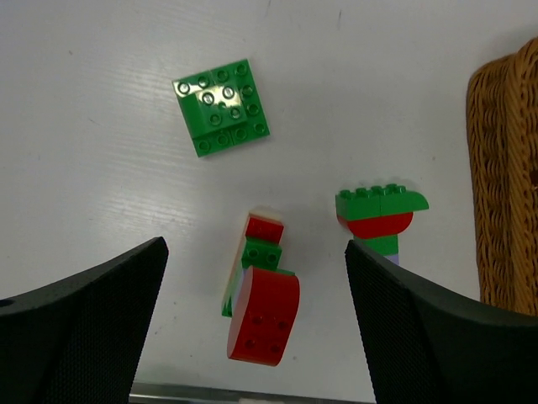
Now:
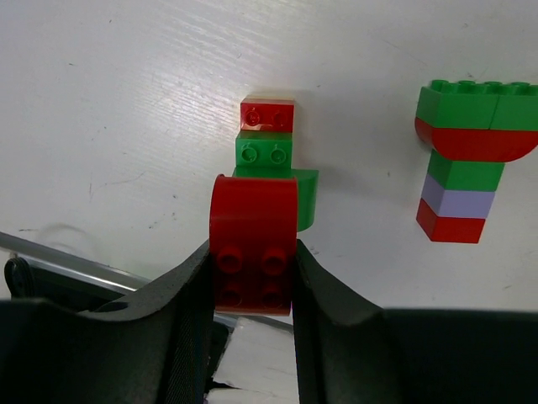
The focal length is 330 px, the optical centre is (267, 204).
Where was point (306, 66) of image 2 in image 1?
[259, 194]
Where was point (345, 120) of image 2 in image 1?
[291, 224]
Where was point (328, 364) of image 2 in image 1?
on the gripper
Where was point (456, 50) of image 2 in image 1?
[349, 171]
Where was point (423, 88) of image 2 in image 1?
[336, 196]
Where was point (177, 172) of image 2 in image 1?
[176, 284]
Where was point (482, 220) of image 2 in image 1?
hidden
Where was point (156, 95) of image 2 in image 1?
[156, 230]
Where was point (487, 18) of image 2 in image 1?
[361, 152]
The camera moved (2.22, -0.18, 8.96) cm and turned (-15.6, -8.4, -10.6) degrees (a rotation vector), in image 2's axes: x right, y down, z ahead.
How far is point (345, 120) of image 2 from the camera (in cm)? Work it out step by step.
In image 1: (291, 224)
Lens distortion: small
Corrected for the turn = (291, 224) rotated by (15.6, 8.4, 10.6) degrees = (346, 142)
Disparity in y = 142 - 120 = 22 px
Pixels from centre = 142 - 204 = -62 px
Depth = (focal length · move down - pixels from centre · move ahead) / disparity = (330 · (-0.18) - (-62) · 8.96) / 22 = (-59.4 - (-555.52)) / 22 = 496.12 / 22 = 22.6 cm
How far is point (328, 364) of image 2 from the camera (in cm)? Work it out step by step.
In image 1: it moves with the camera, so can't triangulate
Depth by eye ≈ 6.0 cm
